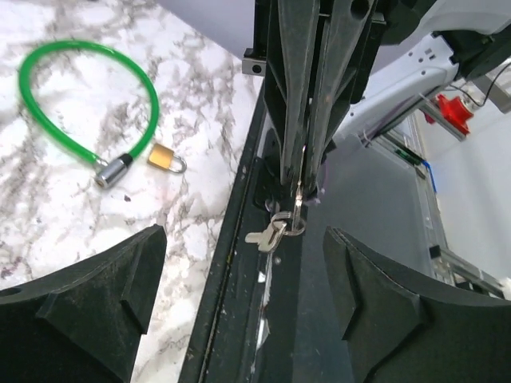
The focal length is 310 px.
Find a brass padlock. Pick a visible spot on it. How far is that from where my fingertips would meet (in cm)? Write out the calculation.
Where the fingertips would meet: at (243, 235), depth ≈ 14.9 cm
Brass padlock: at (162, 155), depth ≈ 46.9 cm
Ahead = object depth - fingertip depth = 46.9 - 14.9 = 32.0 cm
Right of the fingertips ≈ -13.7 cm
Down from the fingertips ≈ -7.8 cm
Total distance = sqrt(ahead^2 + right^2 + down^2) = sqrt(32.0^2 + (-13.7)^2 + (-7.8)^2) = 35.7 cm
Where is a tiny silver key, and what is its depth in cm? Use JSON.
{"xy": [267, 239], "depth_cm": 15.7}
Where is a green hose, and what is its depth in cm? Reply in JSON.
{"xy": [82, 152], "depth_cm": 40.4}
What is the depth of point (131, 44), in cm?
55.7
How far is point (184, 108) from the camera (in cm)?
55.5
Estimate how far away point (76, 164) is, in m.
0.404
